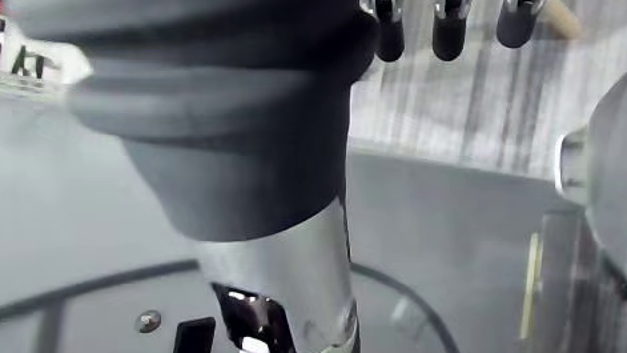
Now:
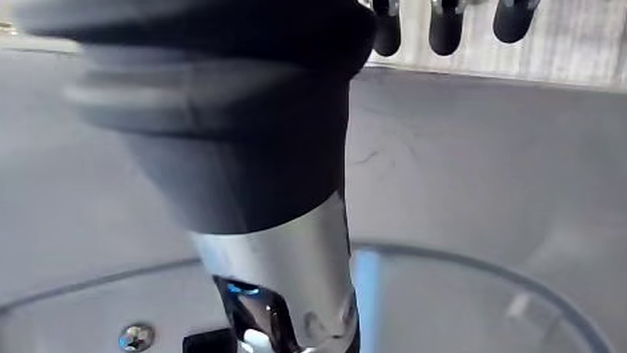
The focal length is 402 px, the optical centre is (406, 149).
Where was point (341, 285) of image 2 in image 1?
on the gripper
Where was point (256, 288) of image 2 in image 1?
on the gripper
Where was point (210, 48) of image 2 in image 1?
on the gripper
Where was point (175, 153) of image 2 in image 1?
on the gripper
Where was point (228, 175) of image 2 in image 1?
on the gripper
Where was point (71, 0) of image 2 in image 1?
on the gripper
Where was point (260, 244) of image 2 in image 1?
on the gripper
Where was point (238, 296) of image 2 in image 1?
on the gripper
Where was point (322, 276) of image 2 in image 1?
on the gripper
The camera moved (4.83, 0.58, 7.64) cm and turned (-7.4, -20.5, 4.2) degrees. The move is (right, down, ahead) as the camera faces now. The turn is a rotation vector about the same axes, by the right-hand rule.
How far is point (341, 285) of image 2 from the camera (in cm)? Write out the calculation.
Match in image 1: it moves with the camera, so can't triangulate
Estimated depth ~ 7.7 cm
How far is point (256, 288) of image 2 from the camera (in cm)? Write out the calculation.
Match in image 1: it moves with the camera, so can't triangulate
Estimated depth ~ 6.8 cm
